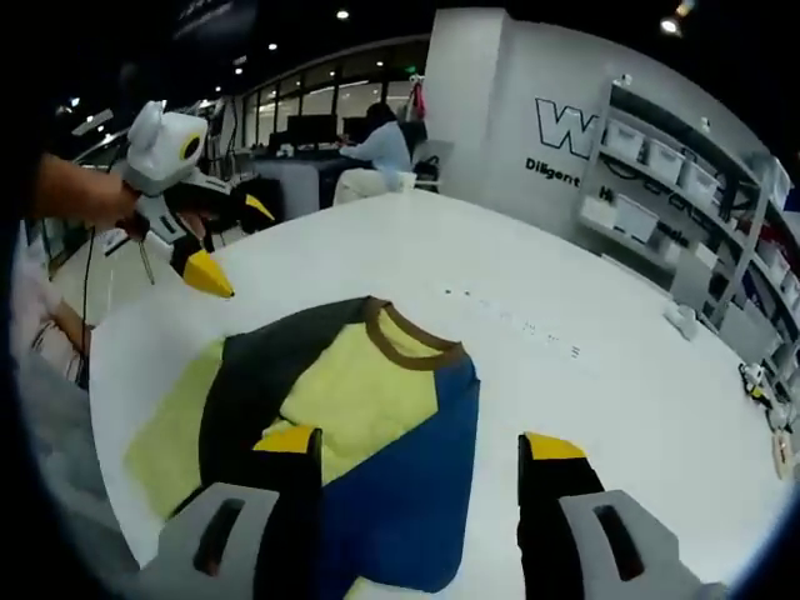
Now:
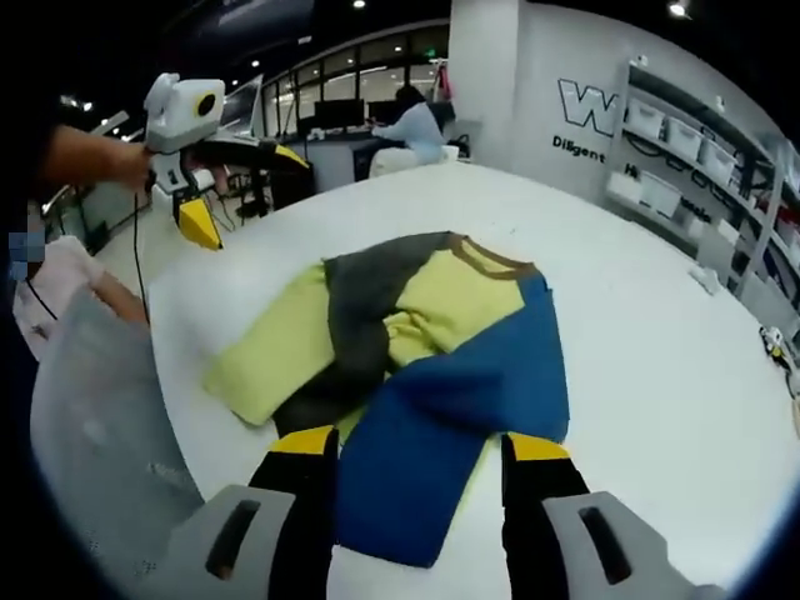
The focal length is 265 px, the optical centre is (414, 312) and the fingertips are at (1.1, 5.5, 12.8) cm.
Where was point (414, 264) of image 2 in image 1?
[315, 348]
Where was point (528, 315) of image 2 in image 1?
[439, 425]
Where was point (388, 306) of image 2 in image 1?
[271, 412]
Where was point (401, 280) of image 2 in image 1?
[293, 374]
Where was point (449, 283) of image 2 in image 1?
[350, 377]
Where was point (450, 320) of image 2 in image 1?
[338, 436]
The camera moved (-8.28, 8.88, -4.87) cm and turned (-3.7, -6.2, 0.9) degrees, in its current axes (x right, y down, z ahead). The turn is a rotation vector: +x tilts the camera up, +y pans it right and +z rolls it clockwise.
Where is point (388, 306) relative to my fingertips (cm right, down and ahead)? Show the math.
In image 1: (271, 412)
Lens distortion: too large to triangulate
Depth by eye ≈ 28.3 cm
Right of the camera = (x − centre x) × depth / focal length = (388 − 414) × 28.3 / 265 = -2.8 cm
Down from the camera = (y − centre y) × depth / focal length = (306 − 312) × 28.3 / 265 = -0.6 cm
Offset = (right, down, depth) − fingertips = (-2.8, -0.6, 28.3) − (1.1, 5.5, 12.8) = (-3.9, -6.1, 15.5) cm
If I closed now, would that point be between the fingertips? no
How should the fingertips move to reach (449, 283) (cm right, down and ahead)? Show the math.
In image 1: (350, 377)
Lens distortion: small
Without the rotation = (350, 377) rotated by (3.7, 6.2, -0.9) degrees = (381, 359)
Parallax in y = 359 − 283 = 76 px
Pixels from centre = 359 − 312 = 47 px
Depth = (focal length × move down − pixels from centre × move ahead) / parallax = (265 × 8.88 − 47 × (-4.87)) / 76 = (2353.2 − (-228.89)) / 76 = 2582.09 / 76 = 34.0 cm
Right of the camera = (x − centre x) × depth / focal length = (449 − 414) × 34.0 / 265 = 4.5 cm
Down from the camera = (y − centre y) × depth / focal length = (283 − 312) × 34.0 / 265 = -3.7 cm
Offset = (right, down, depth) − fingertips = (4.5, -3.7, 34.0) − (1.1, 5.5, 12.8) = (3.4, -9.2, 21.2) cm
If I closed now, would that point be between the fingertips? no
